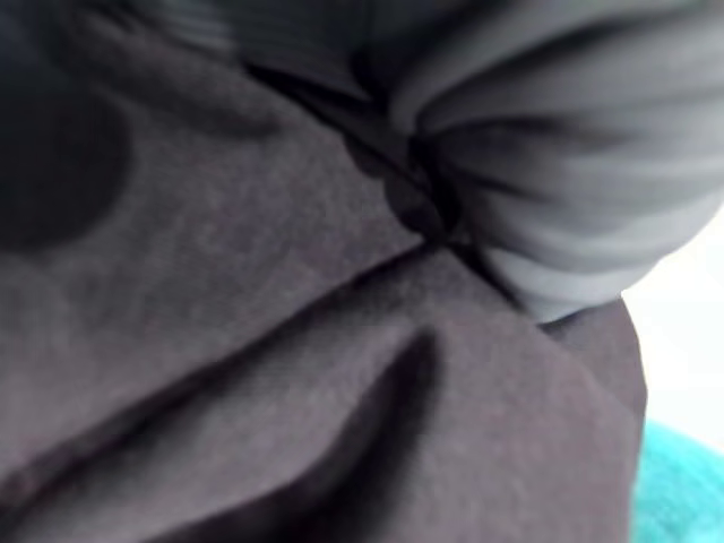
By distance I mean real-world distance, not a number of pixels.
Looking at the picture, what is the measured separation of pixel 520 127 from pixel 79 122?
3.58 inches

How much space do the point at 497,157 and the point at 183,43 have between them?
0.252ft

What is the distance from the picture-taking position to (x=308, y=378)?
0.070m

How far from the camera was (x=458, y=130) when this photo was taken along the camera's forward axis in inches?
2.68

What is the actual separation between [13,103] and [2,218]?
0.092 feet

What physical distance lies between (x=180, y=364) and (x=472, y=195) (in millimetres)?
68

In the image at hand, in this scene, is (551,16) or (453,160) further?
(453,160)

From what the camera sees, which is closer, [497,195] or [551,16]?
[551,16]

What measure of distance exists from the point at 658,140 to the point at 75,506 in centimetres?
11.0

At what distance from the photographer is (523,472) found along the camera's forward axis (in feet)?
0.240

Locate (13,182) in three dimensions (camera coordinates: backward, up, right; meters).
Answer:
(-0.066, 0.019, -0.070)

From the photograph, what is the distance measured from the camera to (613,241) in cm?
7.1

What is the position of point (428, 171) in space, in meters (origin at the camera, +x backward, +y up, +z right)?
(-0.082, 0.026, 0.014)

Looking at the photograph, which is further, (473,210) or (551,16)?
(473,210)

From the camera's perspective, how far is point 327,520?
6.4 centimetres

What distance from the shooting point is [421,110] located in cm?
6.7

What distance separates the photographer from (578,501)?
0.253 feet

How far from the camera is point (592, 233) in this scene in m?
0.070

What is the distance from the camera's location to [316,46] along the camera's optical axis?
7.0cm

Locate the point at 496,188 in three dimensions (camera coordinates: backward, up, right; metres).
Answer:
(-0.070, 0.019, 0.025)

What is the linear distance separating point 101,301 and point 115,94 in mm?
49
